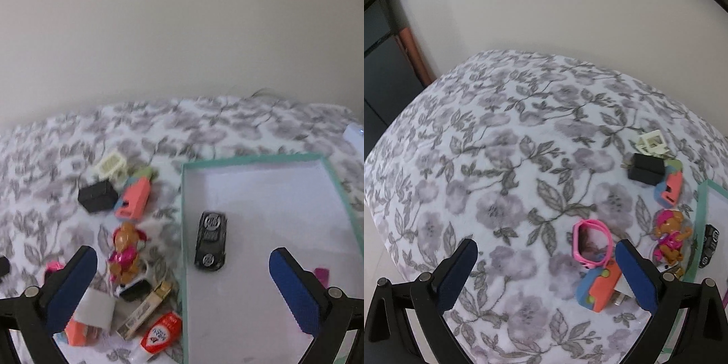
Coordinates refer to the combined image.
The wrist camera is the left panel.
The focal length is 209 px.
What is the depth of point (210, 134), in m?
0.378
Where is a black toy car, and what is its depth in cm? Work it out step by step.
Pixel: (211, 241)
Opposite edges: (208, 271), (215, 211)
Size in pixels = sqrt((215 - 208)^2 + (271 - 211)^2) = 60 px
Physical size ≈ 7.0 cm
Depth = focal length * physical size / size in pixels = 209 * 7.0 / 60 = 24.4 cm
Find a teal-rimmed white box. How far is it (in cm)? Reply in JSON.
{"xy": [344, 195], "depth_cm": 23.0}
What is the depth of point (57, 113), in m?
0.572
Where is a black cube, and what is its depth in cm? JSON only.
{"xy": [97, 196], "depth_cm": 27.4}
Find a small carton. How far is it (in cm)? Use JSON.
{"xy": [144, 310], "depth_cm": 19.0}
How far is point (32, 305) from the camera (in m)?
0.053
